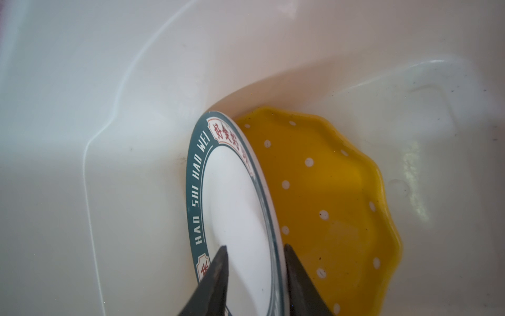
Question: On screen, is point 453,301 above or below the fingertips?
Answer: below

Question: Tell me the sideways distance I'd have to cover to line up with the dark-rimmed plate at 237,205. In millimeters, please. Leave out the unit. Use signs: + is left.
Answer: 10

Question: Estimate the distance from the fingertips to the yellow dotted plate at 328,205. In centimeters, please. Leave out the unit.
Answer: 8.9

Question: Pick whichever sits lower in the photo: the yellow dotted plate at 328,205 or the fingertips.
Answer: the fingertips

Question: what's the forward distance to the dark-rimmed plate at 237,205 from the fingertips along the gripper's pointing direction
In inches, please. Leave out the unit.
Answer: 1.5

